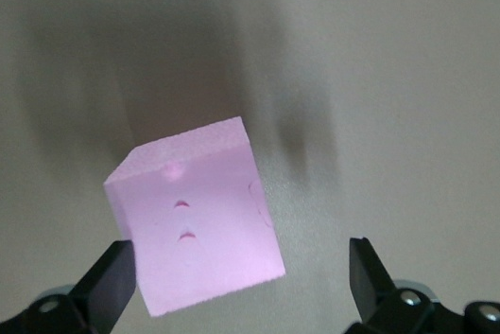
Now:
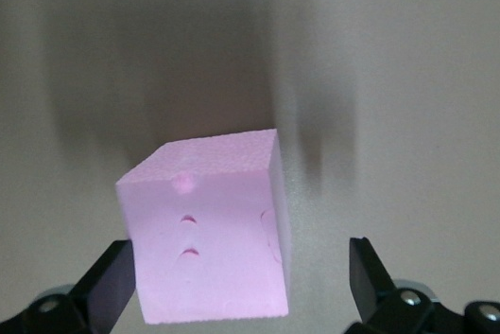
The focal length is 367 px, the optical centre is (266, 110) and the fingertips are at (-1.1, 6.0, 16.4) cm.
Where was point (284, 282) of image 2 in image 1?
[277, 244]
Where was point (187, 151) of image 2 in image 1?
[162, 148]
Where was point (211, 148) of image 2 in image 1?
[185, 141]
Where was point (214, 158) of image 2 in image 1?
[193, 146]
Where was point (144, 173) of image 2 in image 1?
[129, 170]
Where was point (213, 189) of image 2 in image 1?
[201, 171]
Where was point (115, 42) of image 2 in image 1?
[87, 48]
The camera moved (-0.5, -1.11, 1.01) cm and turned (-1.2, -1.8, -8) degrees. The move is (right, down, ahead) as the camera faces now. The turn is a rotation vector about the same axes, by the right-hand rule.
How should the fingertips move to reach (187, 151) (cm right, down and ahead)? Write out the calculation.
Match in image 1: (162, 148)
Lens distortion: small
Corrected for the turn = (162, 148) rotated by (1.2, 1.8, 8) degrees = (171, 126)
Disparity in y = 126 − 151 = -25 px
Pixels from centre = 126 − 110 = 16 px
Depth = (focal length × move down − pixels from centre × move ahead) / disparity = (367 × (-1.11) − 16 × 1.01) / (-25) = (-407.37 − 16.16) / (-25) = -423.53 / (-25) = 16.9 cm
Right of the camera = (x − centre x) × depth / focal length = (187 − 266) × 16.9 / 367 = -3.6 cm
Down from the camera = (y − centre y) × depth / focal length = (151 − 110) × 16.9 / 367 = 1.9 cm
From the fingertips = (right, down, depth) − fingertips = (-3.6, 1.9, 16.9) − (-1.1, 6.0, 16.4) = (-2.5, -4.1, 0.5) cm
Would the fingertips close on that exact spot? no
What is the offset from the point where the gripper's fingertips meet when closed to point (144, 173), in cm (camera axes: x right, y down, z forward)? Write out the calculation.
Match in image 1: (129, 170)
Lens distortion: small
Corrected for the turn = (129, 170) rotated by (1.2, 1.8, 8) degrees = (136, 143)
Disparity in y = 143 − 173 = -30 px
Pixels from centre = 143 − 110 = 33 px
Depth = (focal length × move down − pixels from centre × move ahead) / disparity = (367 × (-1.11) − 33 × 1.01) / (-30) = (-407.37 − 33.33) / (-30) = -440.7 / (-30) = 14.7 cm
Right of the camera = (x − centre x) × depth / focal length = (144 − 266) × 14.7 / 367 = -4.9 cm
Down from the camera = (y − centre y) × depth / focal length = (173 − 110) × 14.7 / 367 = 2.5 cm
From the fingertips = (right, down, depth) − fingertips = (-4.9, 2.5, 14.7) − (-1.1, 6.0, 16.4) = (-3.8, -3.5, -1.7) cm
Would the fingertips close on that exact spot? no
